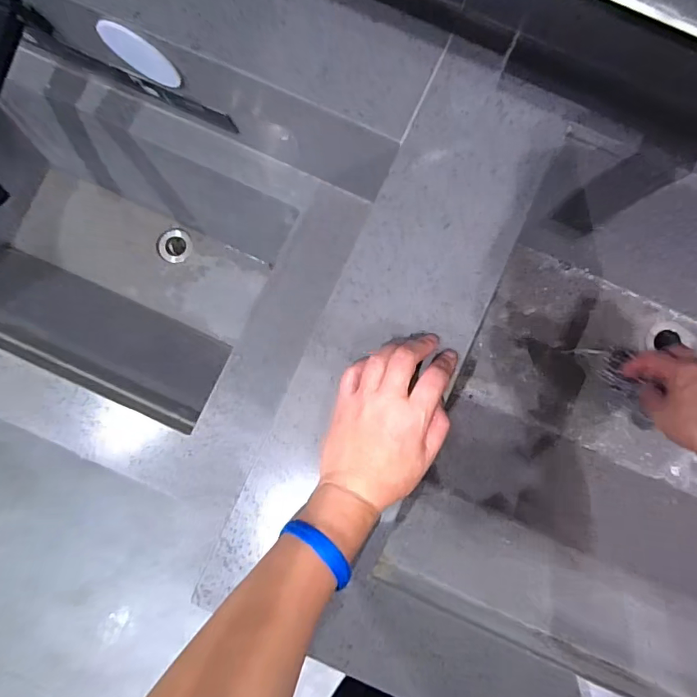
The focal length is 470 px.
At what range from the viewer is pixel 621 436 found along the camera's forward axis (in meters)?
0.55

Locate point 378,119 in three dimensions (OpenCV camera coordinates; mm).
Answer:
(32, -212, 441)

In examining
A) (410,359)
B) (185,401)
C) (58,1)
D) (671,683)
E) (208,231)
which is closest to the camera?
(410,359)

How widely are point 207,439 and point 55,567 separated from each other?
1.32 m

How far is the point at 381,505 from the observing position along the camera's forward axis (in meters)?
0.37

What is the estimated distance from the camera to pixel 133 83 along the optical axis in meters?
0.62

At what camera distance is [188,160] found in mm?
679

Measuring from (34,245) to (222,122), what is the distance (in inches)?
18.66

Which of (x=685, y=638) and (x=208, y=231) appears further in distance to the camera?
(x=208, y=231)

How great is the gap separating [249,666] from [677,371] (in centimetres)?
41.8

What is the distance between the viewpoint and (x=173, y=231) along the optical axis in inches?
33.26

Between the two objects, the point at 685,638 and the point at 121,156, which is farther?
the point at 121,156

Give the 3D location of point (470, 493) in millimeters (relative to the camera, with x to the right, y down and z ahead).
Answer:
(137, 160, 506)

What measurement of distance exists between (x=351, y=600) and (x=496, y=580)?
0.16m

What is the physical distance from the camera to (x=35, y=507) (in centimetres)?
156.6

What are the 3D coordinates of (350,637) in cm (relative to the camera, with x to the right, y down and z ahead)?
(0.6, 24.0, 39.4)

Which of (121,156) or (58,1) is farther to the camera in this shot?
(121,156)

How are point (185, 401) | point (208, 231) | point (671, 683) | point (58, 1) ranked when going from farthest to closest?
point (208, 231), point (185, 401), point (58, 1), point (671, 683)

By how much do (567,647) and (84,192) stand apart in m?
0.98

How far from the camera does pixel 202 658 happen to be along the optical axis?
265 mm

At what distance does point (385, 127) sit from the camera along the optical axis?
0.44 meters

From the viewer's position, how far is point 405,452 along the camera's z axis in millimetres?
362

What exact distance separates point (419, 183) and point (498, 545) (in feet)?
1.23
